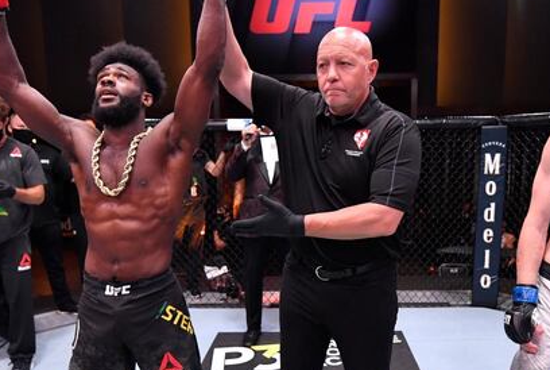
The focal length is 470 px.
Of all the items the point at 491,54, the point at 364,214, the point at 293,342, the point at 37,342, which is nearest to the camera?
the point at 364,214

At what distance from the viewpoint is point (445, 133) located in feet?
18.1

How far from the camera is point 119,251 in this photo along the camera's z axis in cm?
175

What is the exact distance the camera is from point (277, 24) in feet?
24.4

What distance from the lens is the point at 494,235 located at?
13.2 ft

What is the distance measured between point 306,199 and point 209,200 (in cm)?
387

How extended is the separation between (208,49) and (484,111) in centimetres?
632

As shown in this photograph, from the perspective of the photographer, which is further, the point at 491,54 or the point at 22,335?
the point at 491,54

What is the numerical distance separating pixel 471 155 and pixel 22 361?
241 inches

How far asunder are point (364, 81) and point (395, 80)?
5943 mm

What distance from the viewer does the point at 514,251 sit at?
178 inches

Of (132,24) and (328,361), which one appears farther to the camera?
(132,24)

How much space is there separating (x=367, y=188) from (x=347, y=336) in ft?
1.76

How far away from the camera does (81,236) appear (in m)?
4.52

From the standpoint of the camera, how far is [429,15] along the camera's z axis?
7.00 m

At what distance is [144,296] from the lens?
1.73 m

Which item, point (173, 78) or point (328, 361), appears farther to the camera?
point (173, 78)

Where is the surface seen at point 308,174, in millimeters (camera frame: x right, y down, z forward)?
(127, -31, 1706)

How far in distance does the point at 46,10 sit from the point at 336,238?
25.0ft

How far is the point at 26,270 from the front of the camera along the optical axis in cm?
348

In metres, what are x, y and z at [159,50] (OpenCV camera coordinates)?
(-1.67, -1.98, 7.62)

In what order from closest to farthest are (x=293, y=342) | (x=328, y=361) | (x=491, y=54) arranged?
(x=293, y=342) < (x=328, y=361) < (x=491, y=54)

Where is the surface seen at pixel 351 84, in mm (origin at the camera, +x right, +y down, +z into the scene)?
(262, -329, 1590)
